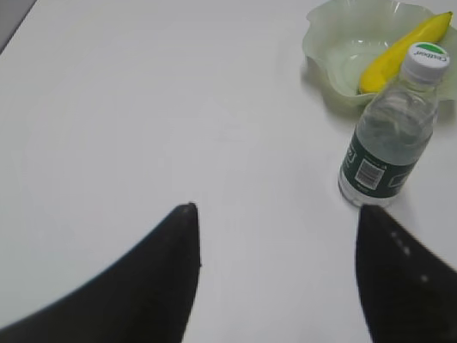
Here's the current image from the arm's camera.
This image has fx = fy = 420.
breadth of the bottle	5.6 cm
estimated depth of the bottle	33.8 cm
